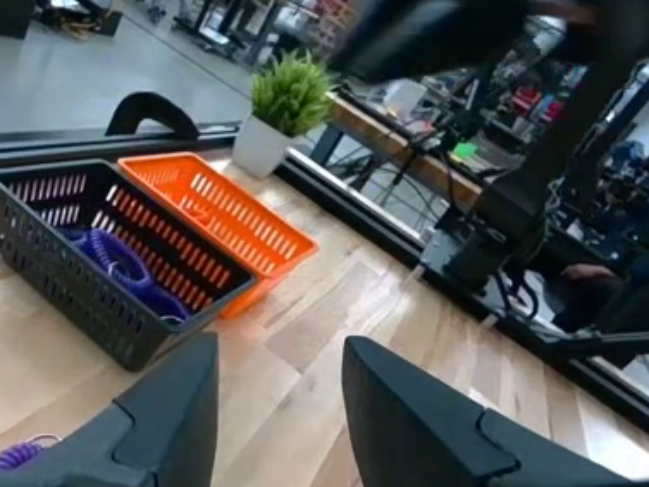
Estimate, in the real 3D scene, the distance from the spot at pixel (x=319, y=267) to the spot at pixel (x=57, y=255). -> About 33.6 cm, straight-line.
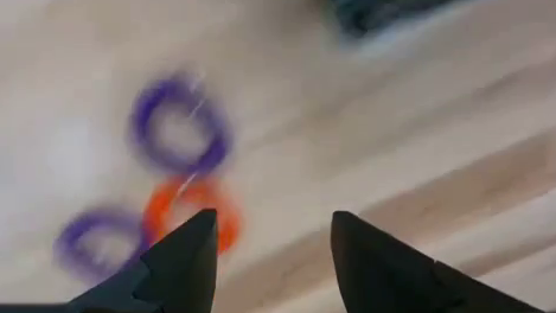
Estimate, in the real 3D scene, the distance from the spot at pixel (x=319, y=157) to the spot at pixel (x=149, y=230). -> About 11.1 cm, straight-line.
